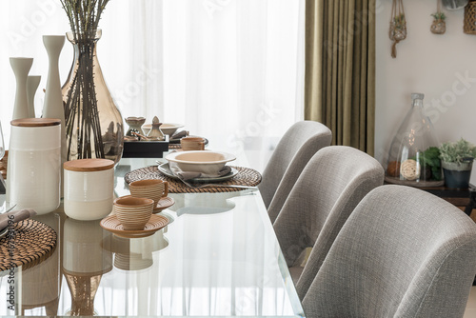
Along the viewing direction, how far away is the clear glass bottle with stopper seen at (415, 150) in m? About 3.84 meters
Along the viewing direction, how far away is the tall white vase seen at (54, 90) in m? About 2.11 meters
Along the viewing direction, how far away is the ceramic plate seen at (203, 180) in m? About 2.26 meters
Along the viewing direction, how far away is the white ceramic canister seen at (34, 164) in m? About 1.93 meters
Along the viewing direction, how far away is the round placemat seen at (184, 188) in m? About 2.21 meters
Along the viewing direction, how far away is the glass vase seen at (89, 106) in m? About 2.21 meters
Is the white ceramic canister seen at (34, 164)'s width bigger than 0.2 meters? No
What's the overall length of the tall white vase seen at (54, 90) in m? About 0.38 meters
